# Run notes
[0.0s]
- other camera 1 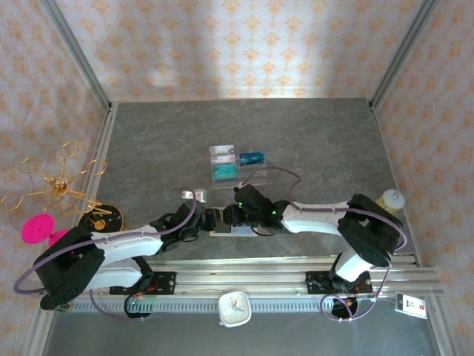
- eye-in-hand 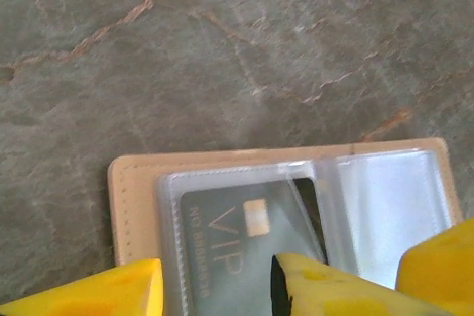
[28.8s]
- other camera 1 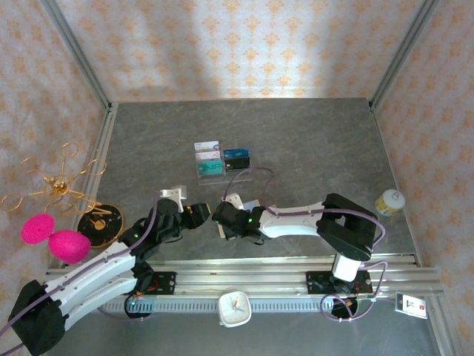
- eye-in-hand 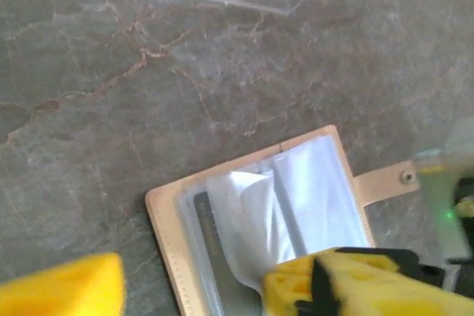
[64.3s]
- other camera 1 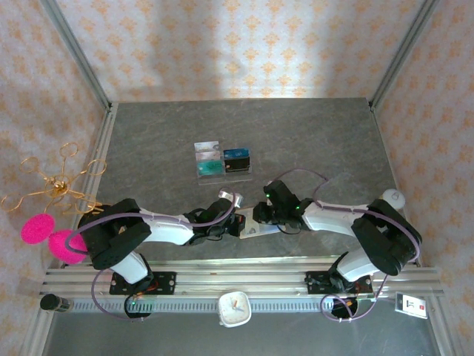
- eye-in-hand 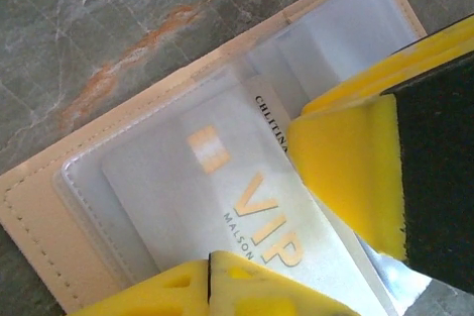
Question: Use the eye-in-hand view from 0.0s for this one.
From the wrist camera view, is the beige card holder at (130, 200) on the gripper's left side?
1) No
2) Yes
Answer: 2

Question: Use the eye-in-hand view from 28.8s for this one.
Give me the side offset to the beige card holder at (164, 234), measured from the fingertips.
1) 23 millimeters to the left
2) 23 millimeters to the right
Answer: 1

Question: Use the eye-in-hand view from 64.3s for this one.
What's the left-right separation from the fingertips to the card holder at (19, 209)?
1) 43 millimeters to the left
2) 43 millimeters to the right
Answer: 1

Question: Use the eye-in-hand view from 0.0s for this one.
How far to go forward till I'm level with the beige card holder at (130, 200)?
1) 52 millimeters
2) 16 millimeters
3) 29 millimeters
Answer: 3

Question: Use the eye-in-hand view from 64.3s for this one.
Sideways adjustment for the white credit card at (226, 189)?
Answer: 3 millimeters to the right.

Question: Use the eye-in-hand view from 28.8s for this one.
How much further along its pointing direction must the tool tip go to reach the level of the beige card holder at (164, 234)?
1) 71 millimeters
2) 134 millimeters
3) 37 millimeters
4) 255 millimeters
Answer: 1

